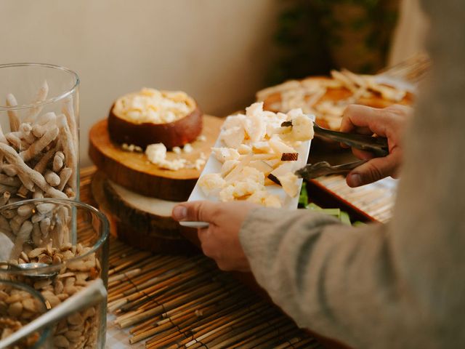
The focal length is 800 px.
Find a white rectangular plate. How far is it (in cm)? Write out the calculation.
Pixel: (271, 189)
Opposite edges: (189, 196), (306, 163)
Size in pixels = √((306 - 189)² + (196 - 163)²) = 122 px
Physical size ≈ 15.8 cm
Depth = focal length · physical size / size in pixels = 800 · 15.8 / 122 = 103.6 cm
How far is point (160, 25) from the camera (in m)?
1.596
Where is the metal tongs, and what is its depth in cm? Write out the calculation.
Pixel: (352, 139)
Opposite edges: (282, 122), (388, 149)
Size in pixels = √((388 - 282)² + (149 - 122)²) = 109 px
Physical size ≈ 14.9 cm
Depth = focal length · physical size / size in pixels = 800 · 14.9 / 109 = 109.4 cm
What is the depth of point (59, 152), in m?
1.041
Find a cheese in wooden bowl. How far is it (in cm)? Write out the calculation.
Pixel: (155, 118)
Opposite edges: (108, 119), (201, 118)
Size in pixels = √((201 - 108)² + (119 - 118)²) = 93 px
Physical size ≈ 15.0 cm
Depth = focal length · physical size / size in pixels = 800 · 15.0 / 93 = 129.0 cm
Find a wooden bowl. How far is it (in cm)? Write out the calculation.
Pixel: (155, 130)
Opposite edges: (108, 131), (201, 129)
Size in pixels = √((201 - 108)² + (131 - 129)²) = 93 px
Physical size ≈ 14.8 cm
Depth = focal length · physical size / size in pixels = 800 · 14.8 / 93 = 127.3 cm
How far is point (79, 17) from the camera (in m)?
1.447
